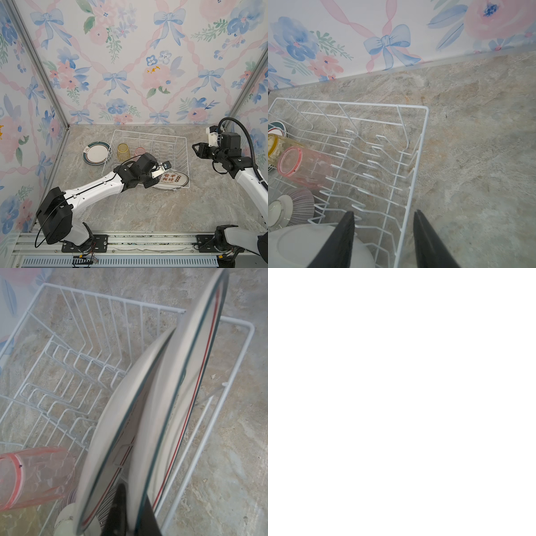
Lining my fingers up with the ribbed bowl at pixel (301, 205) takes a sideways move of 17.8 centimetres to the left.
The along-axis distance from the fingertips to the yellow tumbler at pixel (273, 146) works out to 25.6 centimetres.
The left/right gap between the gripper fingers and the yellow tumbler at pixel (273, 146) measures 26.4 centimetres to the left.
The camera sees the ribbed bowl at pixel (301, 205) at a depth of 33.2 centimetres.
